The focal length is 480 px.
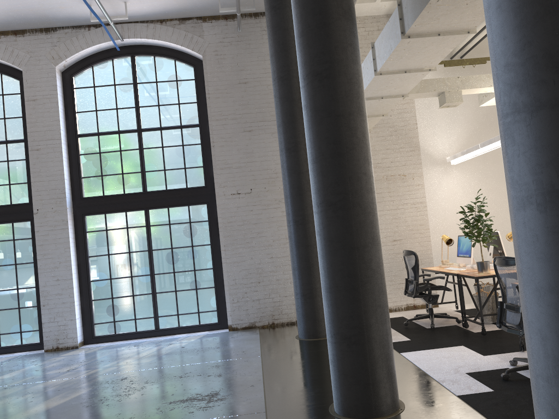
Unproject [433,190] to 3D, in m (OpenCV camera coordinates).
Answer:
(2.69, -0.47, 8.44)

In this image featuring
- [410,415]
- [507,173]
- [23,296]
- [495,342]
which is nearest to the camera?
[507,173]

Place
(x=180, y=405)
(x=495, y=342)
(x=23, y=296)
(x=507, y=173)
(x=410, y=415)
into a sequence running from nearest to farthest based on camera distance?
(x=507, y=173) < (x=410, y=415) < (x=180, y=405) < (x=495, y=342) < (x=23, y=296)

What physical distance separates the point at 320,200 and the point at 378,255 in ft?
2.08

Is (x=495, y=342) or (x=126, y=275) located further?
(x=126, y=275)

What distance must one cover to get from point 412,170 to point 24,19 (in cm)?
692

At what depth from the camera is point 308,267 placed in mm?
6827

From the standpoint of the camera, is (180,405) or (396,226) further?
(396,226)

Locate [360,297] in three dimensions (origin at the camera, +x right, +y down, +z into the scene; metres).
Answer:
(0.62, 0.62, 3.74)

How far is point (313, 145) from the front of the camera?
12.9 feet

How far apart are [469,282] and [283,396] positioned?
16.9ft

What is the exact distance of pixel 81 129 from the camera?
27.8 feet

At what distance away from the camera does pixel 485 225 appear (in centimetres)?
604

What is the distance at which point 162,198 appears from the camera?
8.43 m

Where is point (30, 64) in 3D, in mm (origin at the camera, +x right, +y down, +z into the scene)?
(-4197, -2573, 8171)

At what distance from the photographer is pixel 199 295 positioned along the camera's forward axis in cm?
844

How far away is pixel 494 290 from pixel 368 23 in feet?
16.7

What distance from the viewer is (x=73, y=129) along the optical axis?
8.41 metres

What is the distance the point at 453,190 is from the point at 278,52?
12.8 feet

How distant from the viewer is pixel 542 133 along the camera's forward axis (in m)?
0.88

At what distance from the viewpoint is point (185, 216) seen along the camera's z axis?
27.9ft

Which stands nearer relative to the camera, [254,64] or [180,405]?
[180,405]

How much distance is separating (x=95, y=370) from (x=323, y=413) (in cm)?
361
